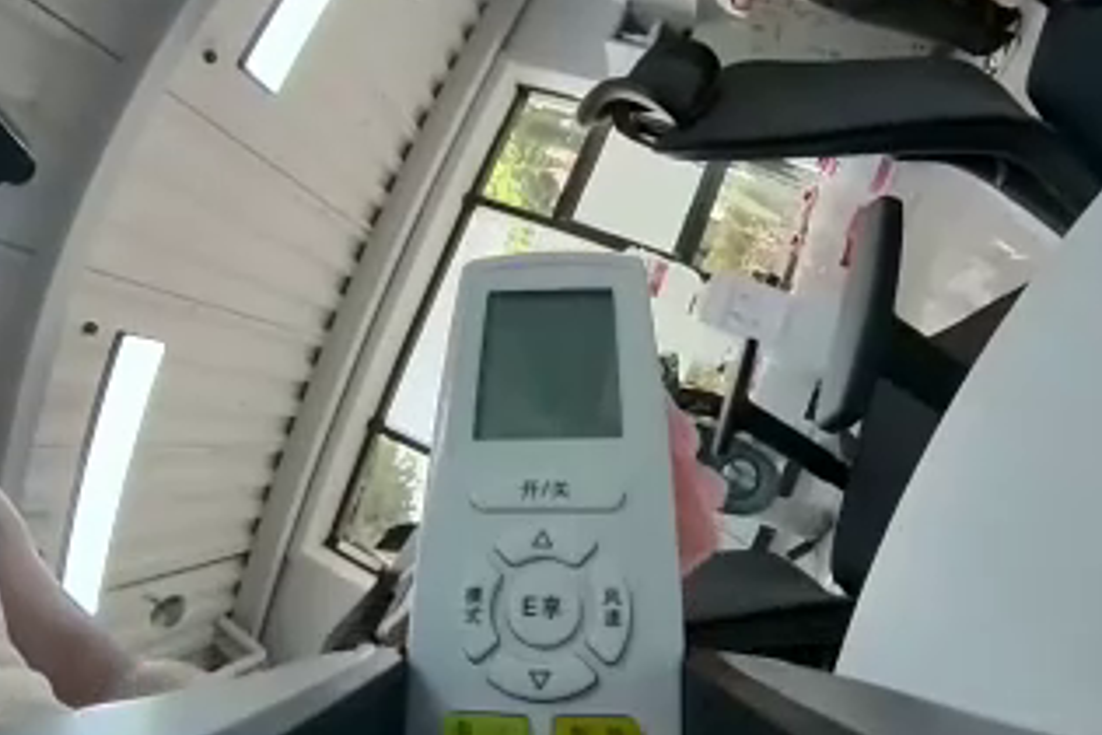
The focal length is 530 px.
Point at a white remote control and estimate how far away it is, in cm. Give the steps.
Location: (544, 610)
Opposite edges: (414, 605), (680, 605)
Size in pixels = 680 − 414 = 266 px
Physical size ≈ 4.9 cm
Distance from the camera = focal length × physical size / size in pixels = 530 × 4.9 / 266 = 9.8 cm
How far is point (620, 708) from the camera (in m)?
0.084
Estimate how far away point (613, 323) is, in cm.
10.8
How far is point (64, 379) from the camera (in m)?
1.702
